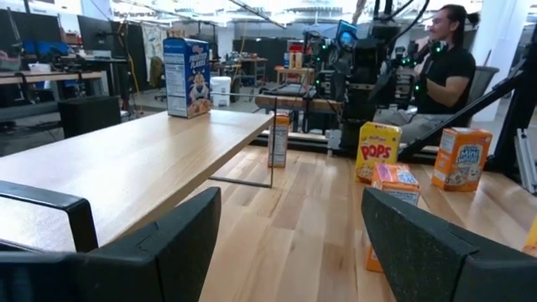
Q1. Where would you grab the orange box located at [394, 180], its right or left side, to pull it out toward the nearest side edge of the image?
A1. Right

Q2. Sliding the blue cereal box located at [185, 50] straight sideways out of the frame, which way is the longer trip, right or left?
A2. Right

